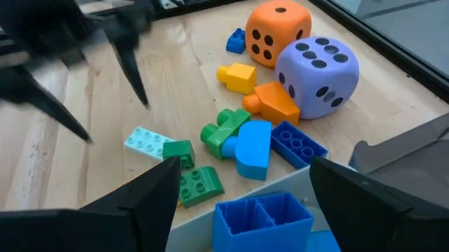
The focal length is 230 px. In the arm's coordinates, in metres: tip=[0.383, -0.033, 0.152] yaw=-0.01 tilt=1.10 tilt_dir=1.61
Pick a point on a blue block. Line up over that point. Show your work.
Blue block: pixel (262, 214)
Spot straight below the gripper: (251, 221)
Offset right in the image ≈ 0.007 m
Offset up in the image ≈ 0.001 m
Image right, in the arm's axes = (cos(yaw), sin(yaw)) = (cos(-0.01), sin(-0.01)) = (1.000, -0.010)
Image up, in the arm's axes = (-sin(yaw), cos(yaw)) = (0.010, 1.000)
Move = offset right · image right + offset up · image up = 0.007 · (1.000, -0.010) + 0.001 · (0.010, 1.000) = (0.007, 0.001) m
Goal = tip + move = (0.383, -0.033) + (0.007, 0.001) = (0.390, -0.032) m
Length of the move = √(0.007² + 0.001²) = 0.007 m
Already lined up (within 0.02 m)? 0.007 < 0.02, so yes
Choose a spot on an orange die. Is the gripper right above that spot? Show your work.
Orange die: pixel (278, 31)
Spot straight below the gripper: (251, 221)
Offset right in the image ≈ 0.059 m
Offset up in the image ≈ 0.263 m
Image right, in the arm's axes = (cos(yaw), sin(yaw)) = (cos(-0.01), sin(-0.01)) = (1.000, -0.010)
Image up, in the arm's axes = (-sin(yaw), cos(yaw)) = (0.010, 1.000)
Move = offset right · image right + offset up · image up = 0.059 · (1.000, -0.010) + 0.263 · (0.010, 1.000) = (0.062, 0.262) m
Goal = tip + move = (0.383, -0.033) + (0.062, 0.262) = (0.445, 0.229) m
Length of the move = √(0.062² + 0.262²) = 0.269 m
Lined up (within 0.02 m)? 0.269 ≥ 0.02, so no
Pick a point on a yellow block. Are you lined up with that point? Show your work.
Yellow block: pixel (238, 74)
Spot straight below the gripper: (251, 221)
Offset right in the image ≈ -0.002 m
Offset up in the image ≈ 0.223 m
Image right, in the arm's axes = (cos(yaw), sin(yaw)) = (cos(-0.01), sin(-0.01)) = (1.000, -0.010)
Image up, in the arm's axes = (-sin(yaw), cos(yaw)) = (0.010, 1.000)
Move = offset right · image right + offset up · image up = -0.002 · (1.000, -0.010) + 0.223 · (0.010, 1.000) = (0.000, 0.223) m
Goal = tip + move = (0.383, -0.033) + (0.000, 0.223) = (0.383, 0.190) m
Length of the move = √(0.000² + 0.223²) = 0.223 m
Lined up (within 0.02 m)? 0.223 ≥ 0.02, so no
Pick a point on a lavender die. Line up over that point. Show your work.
Lavender die: pixel (317, 73)
Spot straight below the gripper: (251, 221)
Offset right in the image ≈ 0.085 m
Offset up in the image ≈ 0.156 m
Image right, in the arm's axes = (cos(yaw), sin(yaw)) = (cos(-0.01), sin(-0.01)) = (1.000, -0.010)
Image up, in the arm's axes = (-sin(yaw), cos(yaw)) = (0.010, 1.000)
Move = offset right · image right + offset up · image up = 0.085 · (1.000, -0.010) + 0.156 · (0.010, 1.000) = (0.087, 0.155) m
Goal = tip + move = (0.383, -0.033) + (0.087, 0.155) = (0.470, 0.122) m
Length of the move = √(0.087² + 0.155²) = 0.178 m
Already lined up (within 0.02 m)? 0.178 ≥ 0.02, so no
